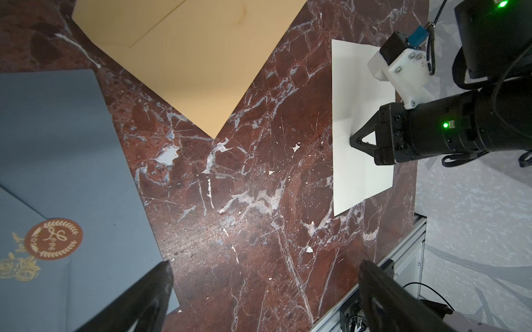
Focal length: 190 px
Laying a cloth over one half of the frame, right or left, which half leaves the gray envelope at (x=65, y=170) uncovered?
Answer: right
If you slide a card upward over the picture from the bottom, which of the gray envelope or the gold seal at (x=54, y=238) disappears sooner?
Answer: the gold seal
